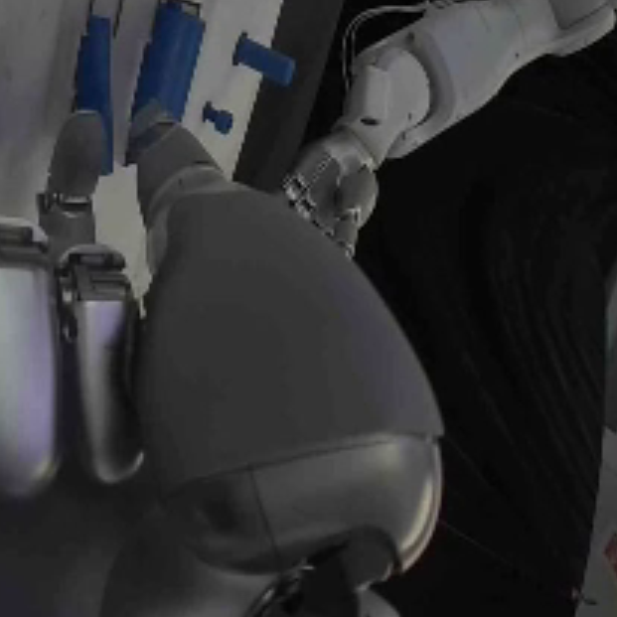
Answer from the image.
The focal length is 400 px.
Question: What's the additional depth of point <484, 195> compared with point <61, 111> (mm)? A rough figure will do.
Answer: About 920mm further away.

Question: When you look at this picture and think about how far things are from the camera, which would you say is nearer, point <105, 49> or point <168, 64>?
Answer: Point <105, 49> is closer.

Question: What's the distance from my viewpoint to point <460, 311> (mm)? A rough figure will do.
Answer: It's 1041mm away.

